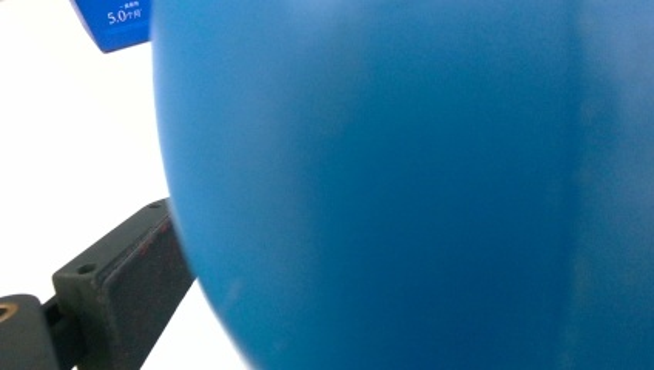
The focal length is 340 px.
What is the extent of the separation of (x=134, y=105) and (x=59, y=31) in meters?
0.210

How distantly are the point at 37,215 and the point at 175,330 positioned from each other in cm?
12.9

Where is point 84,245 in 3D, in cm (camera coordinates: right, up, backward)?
(-14.2, -3.6, -19.5)

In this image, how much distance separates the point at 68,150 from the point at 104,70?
118mm

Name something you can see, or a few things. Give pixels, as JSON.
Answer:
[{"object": "bottle", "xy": [417, 185]}]

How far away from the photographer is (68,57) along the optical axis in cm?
34.5

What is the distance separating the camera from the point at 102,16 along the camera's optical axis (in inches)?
12.87

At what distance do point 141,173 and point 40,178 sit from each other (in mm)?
69

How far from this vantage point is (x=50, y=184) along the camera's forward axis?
0.228m

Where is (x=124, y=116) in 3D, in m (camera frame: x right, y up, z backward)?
(-0.168, 0.057, -0.277)

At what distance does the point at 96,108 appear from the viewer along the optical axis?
0.284m

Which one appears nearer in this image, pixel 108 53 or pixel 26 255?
pixel 26 255

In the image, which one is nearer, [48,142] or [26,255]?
[26,255]

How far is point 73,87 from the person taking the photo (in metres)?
0.306

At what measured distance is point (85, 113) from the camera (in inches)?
11.03

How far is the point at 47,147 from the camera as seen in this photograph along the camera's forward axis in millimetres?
253

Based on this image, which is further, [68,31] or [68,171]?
[68,31]

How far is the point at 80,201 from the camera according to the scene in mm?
217
